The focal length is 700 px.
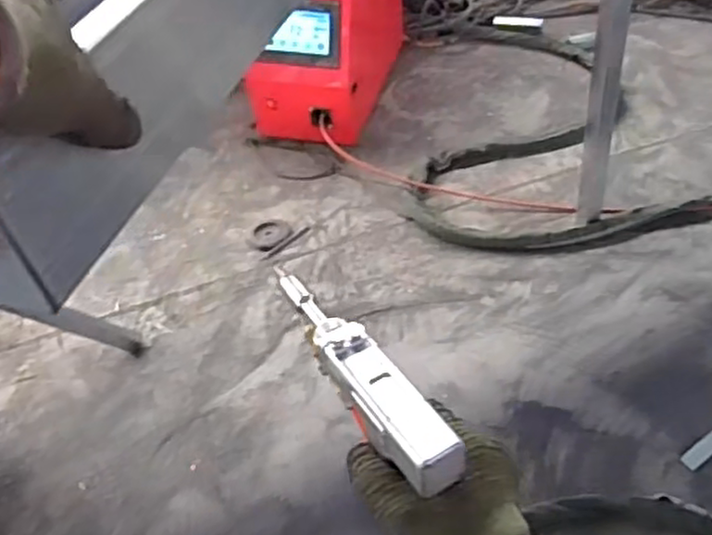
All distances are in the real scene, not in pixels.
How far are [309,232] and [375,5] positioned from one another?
2.078ft

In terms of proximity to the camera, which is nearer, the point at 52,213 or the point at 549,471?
the point at 52,213

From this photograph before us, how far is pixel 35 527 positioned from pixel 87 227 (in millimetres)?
937

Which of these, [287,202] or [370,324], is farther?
[287,202]

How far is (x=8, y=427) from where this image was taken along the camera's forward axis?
133.7 centimetres

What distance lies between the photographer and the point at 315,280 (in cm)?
149.5

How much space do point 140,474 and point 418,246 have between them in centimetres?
70.2

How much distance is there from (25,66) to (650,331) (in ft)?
3.930

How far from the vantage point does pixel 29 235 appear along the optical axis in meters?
0.396

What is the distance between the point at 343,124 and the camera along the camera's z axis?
180.5 cm

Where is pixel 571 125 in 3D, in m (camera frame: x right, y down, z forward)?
(0.548, -0.358, 1.724)

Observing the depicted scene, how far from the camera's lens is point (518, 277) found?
1.435 m

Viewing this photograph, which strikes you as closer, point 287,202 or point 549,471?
point 549,471

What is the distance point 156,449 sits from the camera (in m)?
1.260

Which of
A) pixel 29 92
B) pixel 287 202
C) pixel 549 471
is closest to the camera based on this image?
pixel 29 92

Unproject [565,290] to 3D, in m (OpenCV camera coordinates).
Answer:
(0.432, 0.047, 1.385)

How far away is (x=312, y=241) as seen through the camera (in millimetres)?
1587

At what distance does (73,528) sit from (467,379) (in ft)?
2.241

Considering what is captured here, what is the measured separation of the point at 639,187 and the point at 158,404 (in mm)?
1126

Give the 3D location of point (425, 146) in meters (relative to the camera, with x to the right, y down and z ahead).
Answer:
(0.185, -0.304, 1.789)

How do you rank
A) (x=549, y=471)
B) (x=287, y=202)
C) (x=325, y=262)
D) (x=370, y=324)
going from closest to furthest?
(x=549, y=471)
(x=370, y=324)
(x=325, y=262)
(x=287, y=202)

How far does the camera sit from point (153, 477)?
4.000ft

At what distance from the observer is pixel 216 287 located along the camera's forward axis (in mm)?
1529
